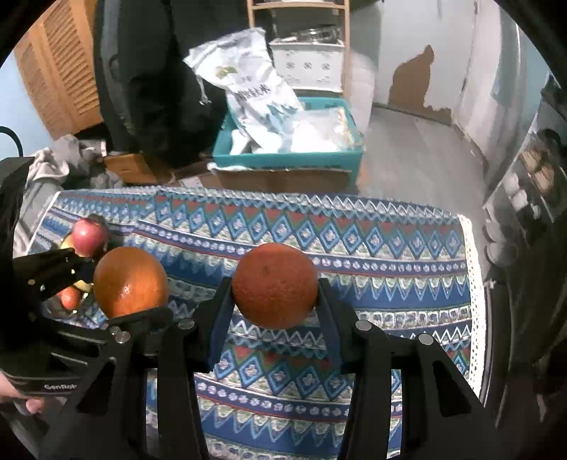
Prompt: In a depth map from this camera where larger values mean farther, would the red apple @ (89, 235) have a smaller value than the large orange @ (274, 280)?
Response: No.

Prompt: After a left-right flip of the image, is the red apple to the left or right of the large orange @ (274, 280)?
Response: Right.

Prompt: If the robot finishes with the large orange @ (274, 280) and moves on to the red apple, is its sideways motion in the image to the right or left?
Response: Left.

